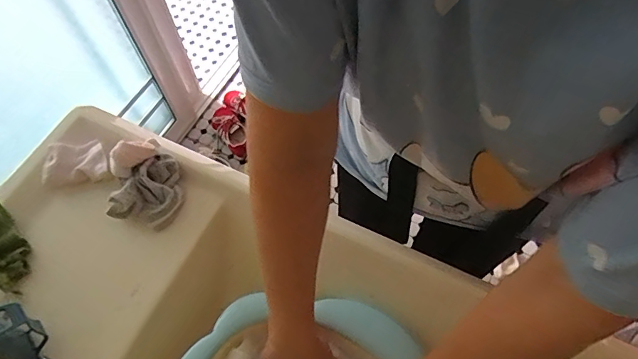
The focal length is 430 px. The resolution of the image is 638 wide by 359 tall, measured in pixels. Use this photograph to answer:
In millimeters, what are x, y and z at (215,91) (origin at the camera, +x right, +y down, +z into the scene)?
(-410, -348, 1716)

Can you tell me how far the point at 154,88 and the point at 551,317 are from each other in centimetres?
133.4

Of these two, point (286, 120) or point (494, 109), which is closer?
point (494, 109)

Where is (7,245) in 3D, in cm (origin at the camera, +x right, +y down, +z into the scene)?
(-38.0, 8.0, 52.8)

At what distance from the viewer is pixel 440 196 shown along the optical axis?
46.8 centimetres

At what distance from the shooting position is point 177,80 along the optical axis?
1548 millimetres

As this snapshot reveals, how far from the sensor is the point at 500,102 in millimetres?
259

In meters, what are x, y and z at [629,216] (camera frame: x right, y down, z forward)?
(0.182, 0.022, 0.255)

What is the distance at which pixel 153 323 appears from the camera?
1.673 feet

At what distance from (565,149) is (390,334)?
1.077 feet

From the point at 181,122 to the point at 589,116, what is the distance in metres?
1.521

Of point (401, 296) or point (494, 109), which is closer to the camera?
point (494, 109)

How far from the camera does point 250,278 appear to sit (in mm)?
622

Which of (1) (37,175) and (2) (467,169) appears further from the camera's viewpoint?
(1) (37,175)

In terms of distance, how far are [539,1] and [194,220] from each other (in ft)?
1.504

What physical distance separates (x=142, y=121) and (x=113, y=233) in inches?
36.27

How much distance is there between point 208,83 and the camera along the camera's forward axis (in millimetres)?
1717

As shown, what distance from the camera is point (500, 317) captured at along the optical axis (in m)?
0.337

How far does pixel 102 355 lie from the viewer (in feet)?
1.582

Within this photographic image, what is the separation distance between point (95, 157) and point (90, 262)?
0.138m

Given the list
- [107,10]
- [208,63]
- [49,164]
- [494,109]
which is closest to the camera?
[494,109]

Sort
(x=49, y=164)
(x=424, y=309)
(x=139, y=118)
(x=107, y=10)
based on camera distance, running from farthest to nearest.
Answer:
(x=139, y=118), (x=107, y=10), (x=49, y=164), (x=424, y=309)

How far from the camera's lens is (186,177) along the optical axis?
1.864 ft
